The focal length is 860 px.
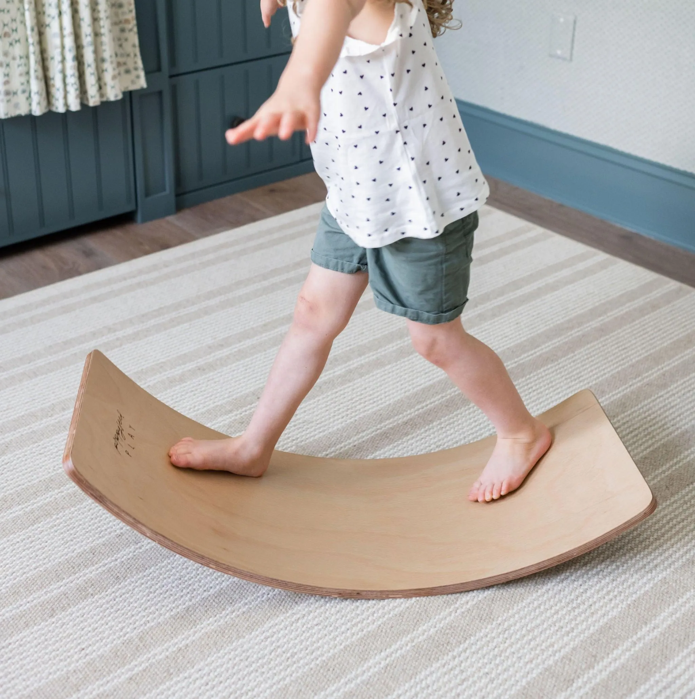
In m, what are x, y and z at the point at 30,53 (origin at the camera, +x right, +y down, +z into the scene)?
(-0.66, -0.61, 1.78)

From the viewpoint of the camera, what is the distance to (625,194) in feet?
7.34

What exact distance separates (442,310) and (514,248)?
1043mm

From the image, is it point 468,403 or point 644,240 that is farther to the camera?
point 644,240

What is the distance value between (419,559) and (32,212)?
1.36 metres

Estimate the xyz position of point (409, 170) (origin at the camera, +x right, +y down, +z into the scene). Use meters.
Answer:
(0.07, -0.20, 0.94)

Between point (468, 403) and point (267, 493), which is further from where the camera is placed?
point (468, 403)

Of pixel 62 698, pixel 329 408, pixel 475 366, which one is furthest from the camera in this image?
pixel 329 408

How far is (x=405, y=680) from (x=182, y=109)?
165 centimetres

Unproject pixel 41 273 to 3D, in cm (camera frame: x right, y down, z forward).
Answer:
(-69, -17, 194)

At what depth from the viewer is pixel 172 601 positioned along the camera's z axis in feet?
3.55

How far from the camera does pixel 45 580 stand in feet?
3.64

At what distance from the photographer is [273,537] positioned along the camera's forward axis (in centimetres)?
111

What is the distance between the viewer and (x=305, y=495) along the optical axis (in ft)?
3.94

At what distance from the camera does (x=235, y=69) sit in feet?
7.39

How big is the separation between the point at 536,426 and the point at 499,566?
0.23m

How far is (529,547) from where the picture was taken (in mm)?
1094

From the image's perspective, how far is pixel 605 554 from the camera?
45.7 inches

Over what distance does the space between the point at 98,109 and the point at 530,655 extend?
1575 millimetres

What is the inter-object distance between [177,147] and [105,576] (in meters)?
1.41

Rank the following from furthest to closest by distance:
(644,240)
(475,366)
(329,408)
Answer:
1. (644,240)
2. (329,408)
3. (475,366)

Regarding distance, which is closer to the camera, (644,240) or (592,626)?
(592,626)

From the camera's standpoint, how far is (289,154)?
2.49 metres
